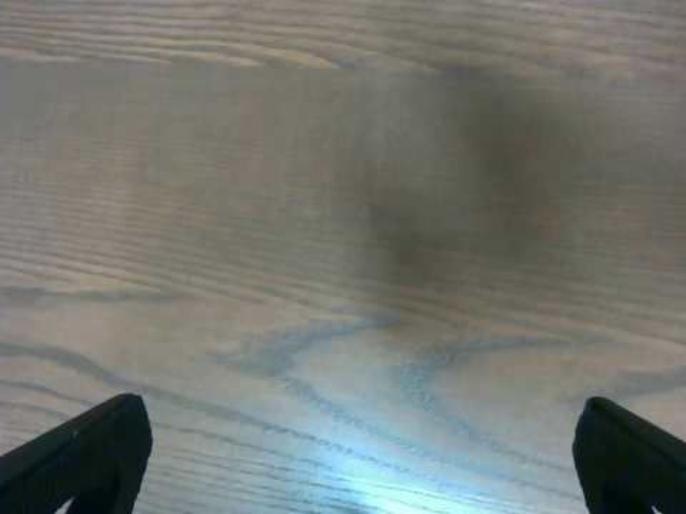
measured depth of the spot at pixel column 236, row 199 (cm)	33.3
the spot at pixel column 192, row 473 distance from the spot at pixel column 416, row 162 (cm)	25.1
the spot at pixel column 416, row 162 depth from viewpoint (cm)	31.7
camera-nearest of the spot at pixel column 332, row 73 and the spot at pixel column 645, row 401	spot at pixel column 645, row 401
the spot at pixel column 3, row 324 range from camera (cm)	34.3
